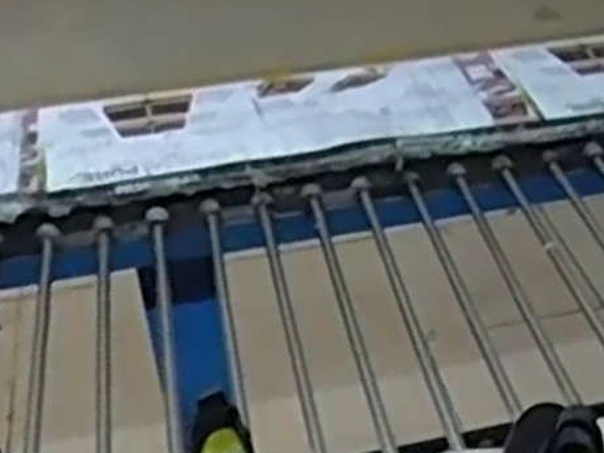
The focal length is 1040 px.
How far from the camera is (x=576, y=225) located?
1086 millimetres

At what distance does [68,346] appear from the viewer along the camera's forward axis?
1119 millimetres

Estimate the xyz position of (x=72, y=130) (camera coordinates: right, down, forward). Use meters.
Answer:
(-0.267, -0.111, 1.286)

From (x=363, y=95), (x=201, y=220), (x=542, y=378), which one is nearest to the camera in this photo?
(x=542, y=378)

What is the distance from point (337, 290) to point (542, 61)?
475 millimetres

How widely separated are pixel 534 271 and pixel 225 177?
0.361 m

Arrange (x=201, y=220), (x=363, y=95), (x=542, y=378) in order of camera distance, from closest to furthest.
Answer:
1. (x=542, y=378)
2. (x=201, y=220)
3. (x=363, y=95)

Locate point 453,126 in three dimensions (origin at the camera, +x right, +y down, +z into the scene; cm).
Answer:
(18.1, -11.9, 122.9)

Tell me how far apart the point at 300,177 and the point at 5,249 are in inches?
12.68

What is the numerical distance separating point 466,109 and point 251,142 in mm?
260

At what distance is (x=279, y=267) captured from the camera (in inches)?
43.31

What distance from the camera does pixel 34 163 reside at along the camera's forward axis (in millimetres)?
1229

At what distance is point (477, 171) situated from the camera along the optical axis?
46.86 inches

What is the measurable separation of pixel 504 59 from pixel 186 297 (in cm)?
53.7

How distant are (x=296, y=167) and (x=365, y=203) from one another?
9.1 cm

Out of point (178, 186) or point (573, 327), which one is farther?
point (178, 186)

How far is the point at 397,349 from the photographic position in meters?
1.007

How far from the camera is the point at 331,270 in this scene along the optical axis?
109.4 centimetres

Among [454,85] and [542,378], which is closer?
[542,378]

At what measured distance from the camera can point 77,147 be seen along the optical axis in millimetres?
1254

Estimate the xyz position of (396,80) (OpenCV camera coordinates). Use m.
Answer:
(0.123, -0.188, 1.346)

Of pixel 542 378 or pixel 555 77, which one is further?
pixel 555 77

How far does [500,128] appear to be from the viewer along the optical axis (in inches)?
48.13
